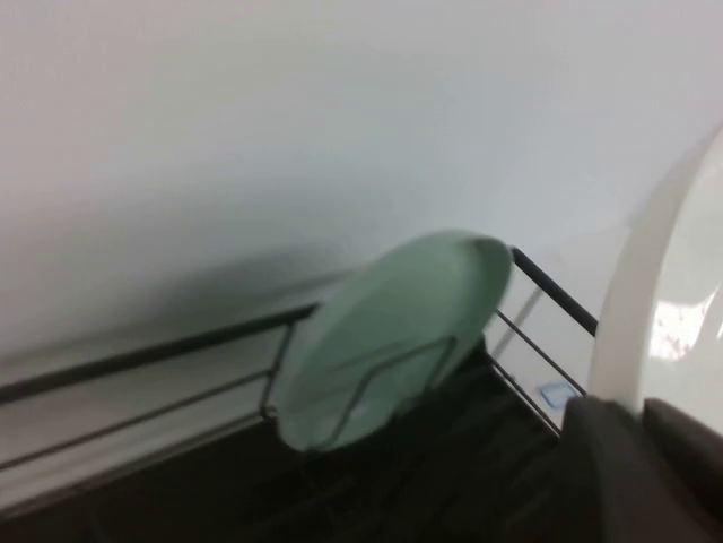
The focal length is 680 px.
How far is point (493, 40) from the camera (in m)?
0.436
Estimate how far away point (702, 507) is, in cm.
7.8
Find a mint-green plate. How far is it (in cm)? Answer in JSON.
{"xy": [391, 341], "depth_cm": 46.3}
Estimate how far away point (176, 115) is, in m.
0.337
